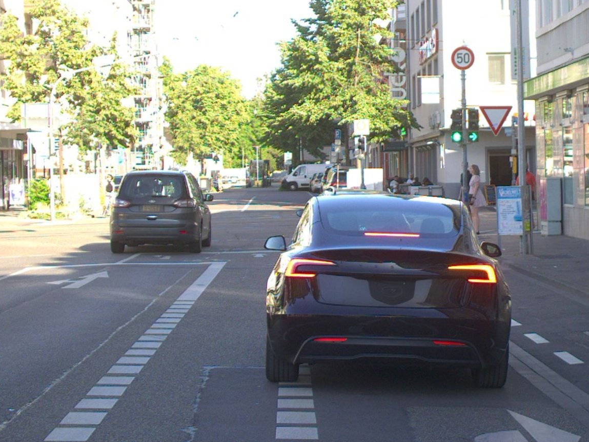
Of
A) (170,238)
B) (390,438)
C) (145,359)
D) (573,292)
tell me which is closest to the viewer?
(390,438)

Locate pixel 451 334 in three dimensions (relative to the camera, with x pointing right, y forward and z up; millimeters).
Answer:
(1093, 12206, -784)

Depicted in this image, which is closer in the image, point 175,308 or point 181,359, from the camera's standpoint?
point 181,359

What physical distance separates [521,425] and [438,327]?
1093 millimetres

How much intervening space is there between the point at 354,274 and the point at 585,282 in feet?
42.0

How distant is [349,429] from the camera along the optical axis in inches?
446

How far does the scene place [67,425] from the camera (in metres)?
11.3

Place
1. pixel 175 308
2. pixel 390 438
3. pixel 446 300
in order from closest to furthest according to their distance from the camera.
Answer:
pixel 390 438 < pixel 446 300 < pixel 175 308

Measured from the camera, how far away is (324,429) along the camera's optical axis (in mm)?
11274

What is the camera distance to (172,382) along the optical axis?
13.8 metres

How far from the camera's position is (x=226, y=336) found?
58.5 ft

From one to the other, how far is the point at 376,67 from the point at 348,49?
4.71 ft

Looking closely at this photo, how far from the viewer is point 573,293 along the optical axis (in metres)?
23.5

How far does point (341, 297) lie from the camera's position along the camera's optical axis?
40.2 feet

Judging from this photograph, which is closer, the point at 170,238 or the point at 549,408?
the point at 549,408

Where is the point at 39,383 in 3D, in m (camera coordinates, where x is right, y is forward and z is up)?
(-1.96, 13.66, -1.25)

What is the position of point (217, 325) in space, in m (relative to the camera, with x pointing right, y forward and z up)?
(-0.84, 19.26, -1.13)

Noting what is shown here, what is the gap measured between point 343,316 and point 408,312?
0.45 metres

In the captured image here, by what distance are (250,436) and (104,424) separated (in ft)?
3.19

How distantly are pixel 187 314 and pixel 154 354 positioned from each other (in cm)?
481

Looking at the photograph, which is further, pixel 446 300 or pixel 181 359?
pixel 181 359

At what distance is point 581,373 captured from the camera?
48.1 feet

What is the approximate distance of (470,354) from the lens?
12.2 m
